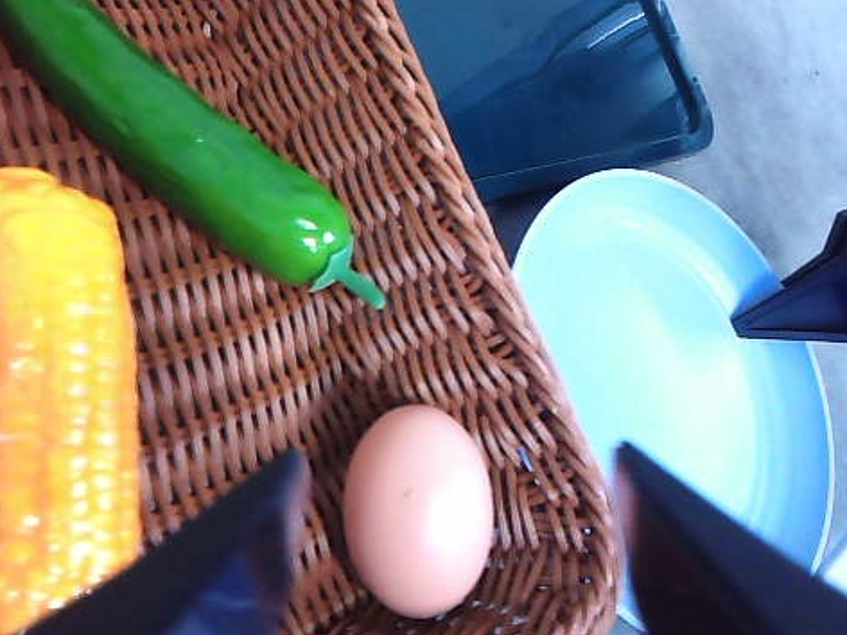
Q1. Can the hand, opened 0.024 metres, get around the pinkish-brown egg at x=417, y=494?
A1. No.

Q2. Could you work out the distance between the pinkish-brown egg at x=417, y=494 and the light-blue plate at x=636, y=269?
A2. 0.200 metres.

